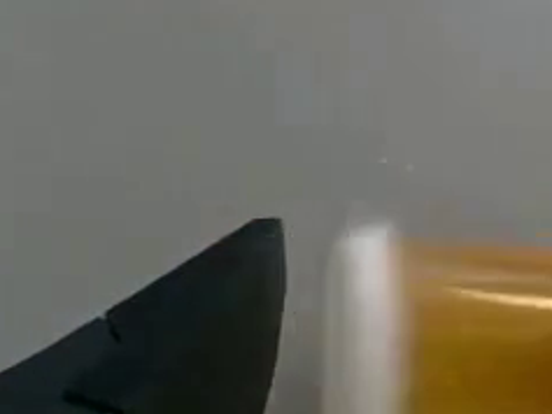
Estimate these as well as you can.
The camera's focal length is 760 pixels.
Who is nearer to the camera, the orange medicine bottle seen at [541, 380] or the surface at [57, 201]? Reply in plain English. Answer: Pretty sure it's the orange medicine bottle seen at [541, 380].
Please tell me the depth of the surface at [78, 370] as seen from the camera. A rough figure will do. Reply in plain English. Answer: Roughly 7 cm from the viewpoint.
Order the surface at [152, 410] and the surface at [413, 89] by distance to the camera: which is closest? Reply in plain English. Answer: That's the surface at [152, 410].
Tell me the distance from the viewpoint to the surface at [166, 343]. A rough figure will do. Reply in plain English. Answer: The surface at [166, 343] sits about 7 cm away.
How far from the camera would you say the surface at [534, 210] is? A rough figure will do. Reply in plain English. Answer: The depth is 17 cm.
What's the depth to the surface at [175, 373]? A rough figure will do. Reply in plain English. Answer: Roughly 7 cm.
